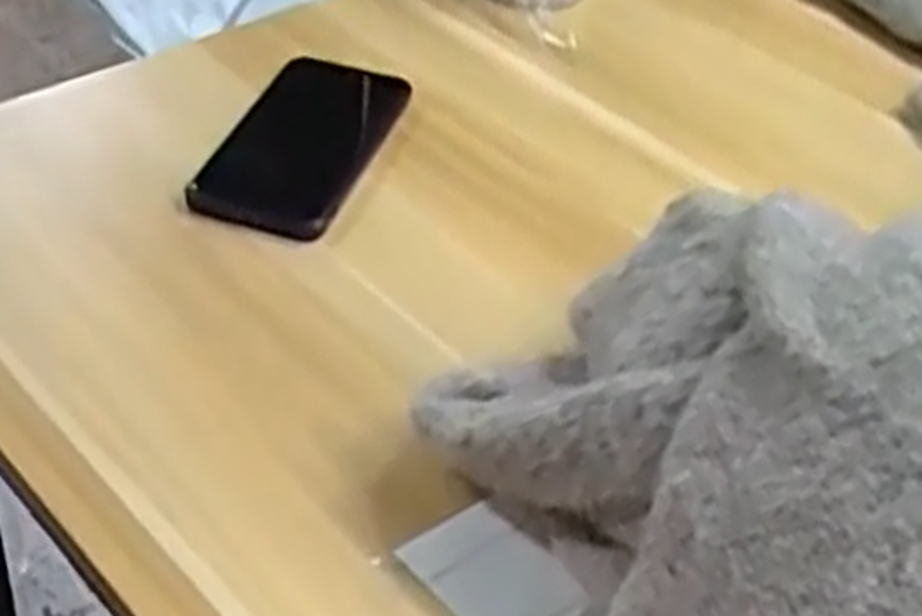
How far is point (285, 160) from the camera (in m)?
0.735
